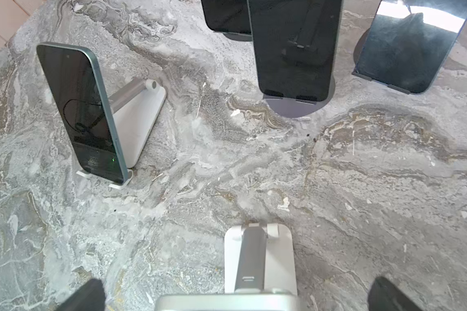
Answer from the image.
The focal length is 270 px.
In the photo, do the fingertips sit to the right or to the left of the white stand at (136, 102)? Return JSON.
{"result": "right"}
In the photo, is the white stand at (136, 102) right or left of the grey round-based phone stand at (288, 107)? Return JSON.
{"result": "left"}
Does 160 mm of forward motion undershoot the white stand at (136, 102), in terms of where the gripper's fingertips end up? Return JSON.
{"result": true}
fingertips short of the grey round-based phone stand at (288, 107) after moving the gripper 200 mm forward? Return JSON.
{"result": true}
